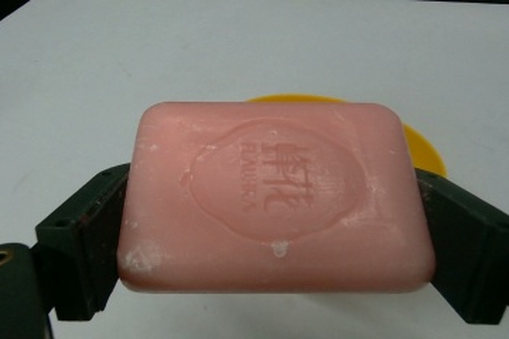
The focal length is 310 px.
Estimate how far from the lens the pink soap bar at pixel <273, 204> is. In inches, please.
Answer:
It's 2.9 in away.
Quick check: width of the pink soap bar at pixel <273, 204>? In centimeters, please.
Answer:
It measures about 5.0 cm.
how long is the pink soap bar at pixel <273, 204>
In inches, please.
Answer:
Approximately 2.9 in.
